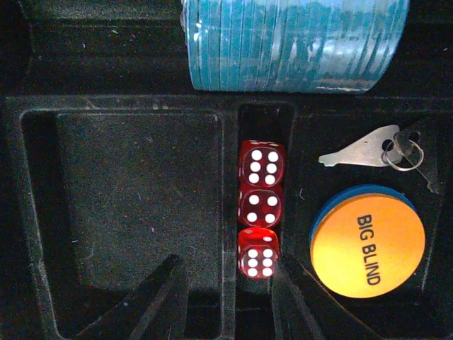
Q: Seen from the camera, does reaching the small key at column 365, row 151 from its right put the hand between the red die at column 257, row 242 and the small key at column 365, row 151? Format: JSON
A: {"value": "no"}
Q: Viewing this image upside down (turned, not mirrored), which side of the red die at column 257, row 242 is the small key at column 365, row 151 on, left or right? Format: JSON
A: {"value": "left"}
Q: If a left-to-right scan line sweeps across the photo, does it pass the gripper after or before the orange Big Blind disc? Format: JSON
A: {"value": "before"}
